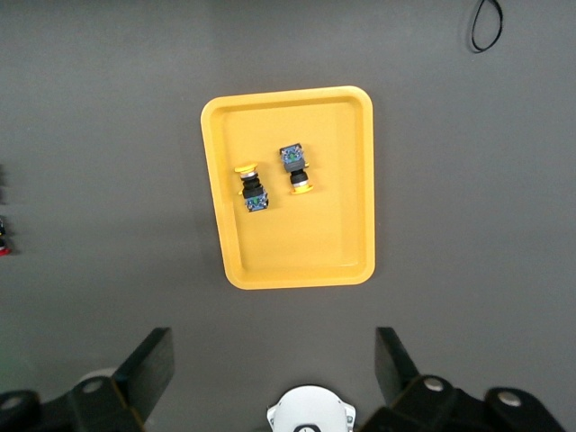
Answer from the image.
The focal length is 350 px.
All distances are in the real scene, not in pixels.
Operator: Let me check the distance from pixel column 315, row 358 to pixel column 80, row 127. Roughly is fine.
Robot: 62 cm.
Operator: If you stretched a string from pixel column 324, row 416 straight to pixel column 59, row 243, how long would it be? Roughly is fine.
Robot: 61 cm.
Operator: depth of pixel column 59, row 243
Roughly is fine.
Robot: 66 cm.
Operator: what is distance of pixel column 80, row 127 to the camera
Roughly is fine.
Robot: 59 cm.
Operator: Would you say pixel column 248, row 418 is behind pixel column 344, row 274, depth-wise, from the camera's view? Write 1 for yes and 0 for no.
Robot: 1
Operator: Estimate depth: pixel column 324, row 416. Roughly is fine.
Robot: 68 cm.
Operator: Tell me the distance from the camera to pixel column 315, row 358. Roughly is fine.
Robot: 71 cm.
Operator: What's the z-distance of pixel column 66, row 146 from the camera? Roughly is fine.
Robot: 60 cm.
